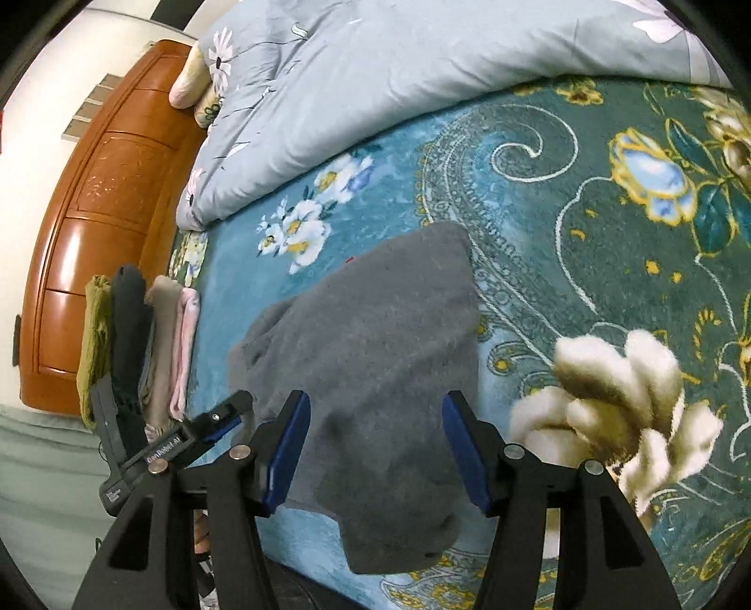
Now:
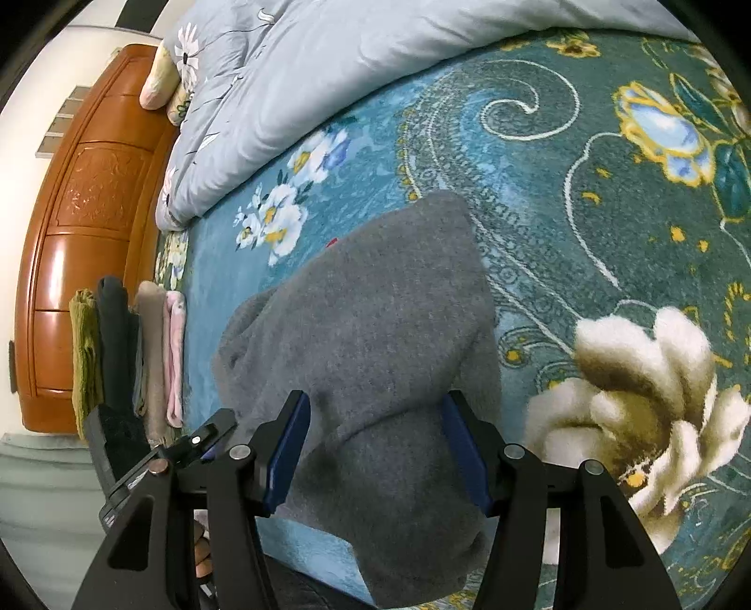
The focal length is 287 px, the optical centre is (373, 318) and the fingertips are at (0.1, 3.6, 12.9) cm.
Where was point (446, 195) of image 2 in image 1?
[448, 224]
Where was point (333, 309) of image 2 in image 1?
[345, 315]
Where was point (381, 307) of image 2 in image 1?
[384, 314]
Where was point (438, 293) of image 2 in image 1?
[432, 304]
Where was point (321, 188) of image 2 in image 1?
[345, 208]
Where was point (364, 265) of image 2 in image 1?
[374, 279]
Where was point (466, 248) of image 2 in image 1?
[459, 270]
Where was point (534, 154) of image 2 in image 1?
[533, 194]
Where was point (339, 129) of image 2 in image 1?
[365, 155]
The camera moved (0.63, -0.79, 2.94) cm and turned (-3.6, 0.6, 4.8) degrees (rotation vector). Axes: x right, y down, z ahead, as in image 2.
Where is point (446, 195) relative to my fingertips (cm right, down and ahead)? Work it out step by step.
Same point in image 1: (448, 224)
Lens distortion: small
With the camera's turn undone = (448, 224) rotated by (3.6, -0.6, -4.8) degrees = (437, 198)
Disparity in x = 437 − 446 = -9 px, too small to triangulate
Depth ≈ 16.4 cm
Right of the camera ≈ 4.5 cm
Down from the camera ≈ -7.7 cm
From the fingertips = (right, down, depth) − fingertips = (4.5, -7.7, 16.4) − (0.1, 3.6, 12.9) = (4.4, -11.3, 3.5) cm
If I closed now, would that point be between the fingertips? no
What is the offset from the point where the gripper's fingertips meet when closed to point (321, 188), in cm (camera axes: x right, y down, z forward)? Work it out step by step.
Same point in image 1: (345, 208)
Lens distortion: too large to triangulate
Depth ≈ 25.2 cm
Right of the camera ≈ -5.0 cm
Down from the camera ≈ -12.4 cm
From the fingertips = (right, down, depth) − fingertips = (-5.0, -12.4, 25.2) − (0.1, 3.6, 12.9) = (-5.1, -16.0, 12.3) cm
If I closed now, would that point be between the fingertips? no
